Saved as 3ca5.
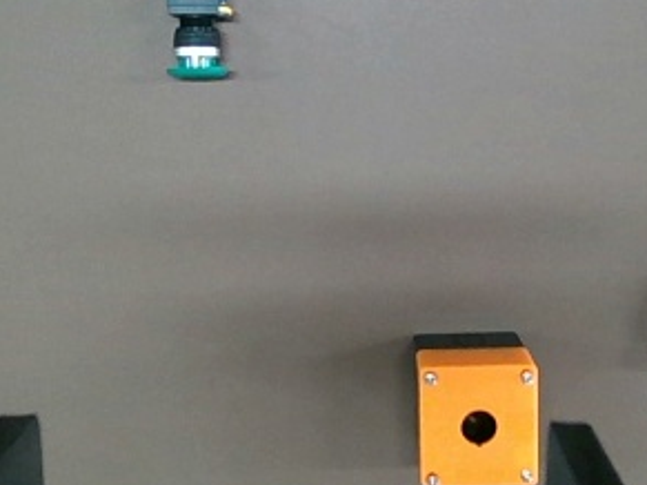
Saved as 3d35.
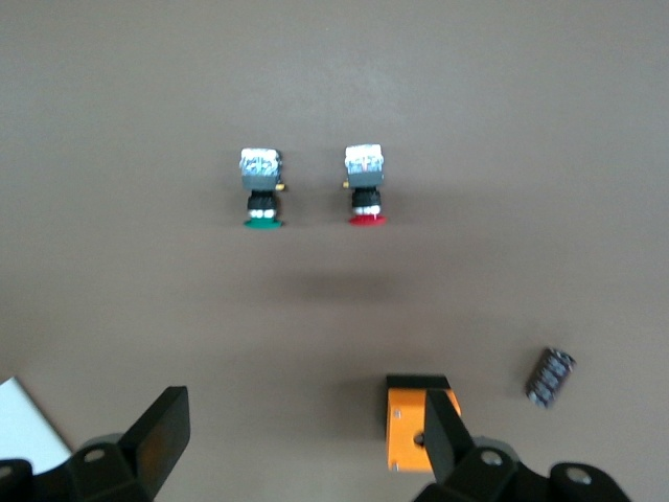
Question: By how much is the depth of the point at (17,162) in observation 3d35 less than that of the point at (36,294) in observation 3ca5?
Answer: 17.6 cm.

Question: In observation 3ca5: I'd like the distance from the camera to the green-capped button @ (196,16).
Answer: 53.1 cm.

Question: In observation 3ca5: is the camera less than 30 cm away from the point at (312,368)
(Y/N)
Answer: N.

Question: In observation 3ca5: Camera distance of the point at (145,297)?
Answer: 59.3 cm.

